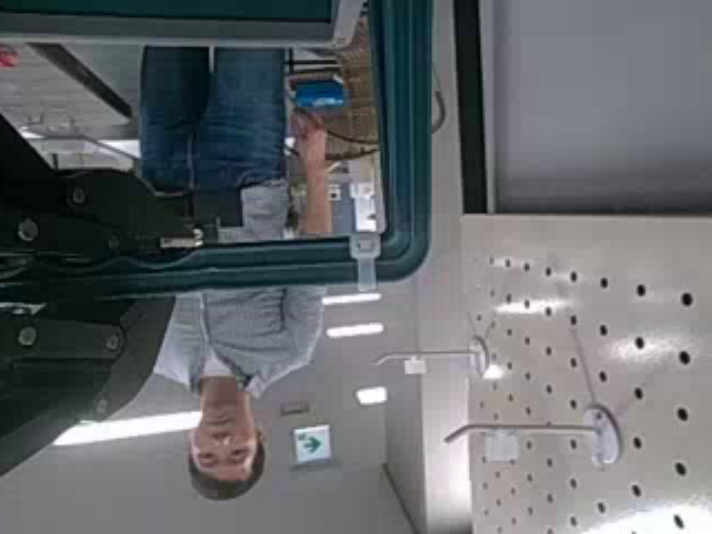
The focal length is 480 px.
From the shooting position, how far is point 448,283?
2.17 meters

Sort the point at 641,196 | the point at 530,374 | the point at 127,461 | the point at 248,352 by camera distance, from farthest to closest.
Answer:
1. the point at 127,461
2. the point at 248,352
3. the point at 530,374
4. the point at 641,196

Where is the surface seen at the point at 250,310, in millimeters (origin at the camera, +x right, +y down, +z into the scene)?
(-263, 110, 1238)

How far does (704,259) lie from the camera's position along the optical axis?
0.680 feet

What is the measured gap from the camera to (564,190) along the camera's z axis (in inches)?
14.02

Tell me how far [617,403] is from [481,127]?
0.954ft

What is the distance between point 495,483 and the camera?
44.8 cm

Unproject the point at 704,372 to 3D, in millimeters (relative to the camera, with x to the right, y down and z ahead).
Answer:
(161, 49, 210)

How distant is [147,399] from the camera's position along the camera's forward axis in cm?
360.8

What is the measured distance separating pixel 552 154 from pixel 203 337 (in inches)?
41.98

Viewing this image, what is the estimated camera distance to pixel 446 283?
2.17 metres

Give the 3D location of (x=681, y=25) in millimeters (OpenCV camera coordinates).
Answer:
(172, -128, 242)

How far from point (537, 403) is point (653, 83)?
23.3cm

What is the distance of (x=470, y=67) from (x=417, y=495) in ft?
7.95

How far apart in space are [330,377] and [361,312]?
496mm

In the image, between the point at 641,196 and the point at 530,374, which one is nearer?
the point at 641,196

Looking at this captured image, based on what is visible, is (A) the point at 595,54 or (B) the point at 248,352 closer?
(A) the point at 595,54

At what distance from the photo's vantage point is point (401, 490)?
9.044 ft

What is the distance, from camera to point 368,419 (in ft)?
10.83

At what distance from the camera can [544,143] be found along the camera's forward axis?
378mm

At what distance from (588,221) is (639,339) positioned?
0.08 meters

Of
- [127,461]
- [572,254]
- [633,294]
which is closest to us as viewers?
[633,294]

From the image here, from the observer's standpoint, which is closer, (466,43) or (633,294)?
(633,294)
